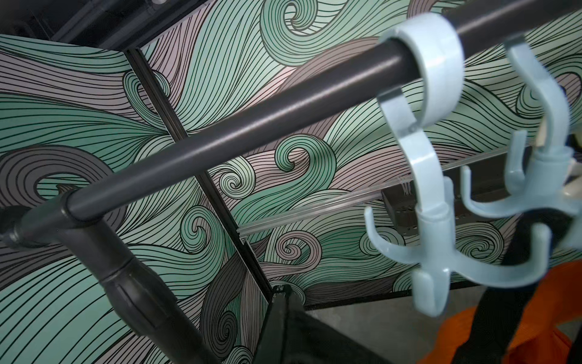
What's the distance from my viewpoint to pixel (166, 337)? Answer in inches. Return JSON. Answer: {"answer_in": 5.9}
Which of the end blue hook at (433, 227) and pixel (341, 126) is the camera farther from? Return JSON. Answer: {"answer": "pixel (341, 126)"}
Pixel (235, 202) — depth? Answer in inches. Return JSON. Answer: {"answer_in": 27.1}
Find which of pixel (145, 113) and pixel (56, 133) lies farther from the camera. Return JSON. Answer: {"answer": "pixel (145, 113)"}
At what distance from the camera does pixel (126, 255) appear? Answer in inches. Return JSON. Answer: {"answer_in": 5.6}
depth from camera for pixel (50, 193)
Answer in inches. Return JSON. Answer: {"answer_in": 12.3}
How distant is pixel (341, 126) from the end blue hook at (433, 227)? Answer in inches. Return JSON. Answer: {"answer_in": 18.7}
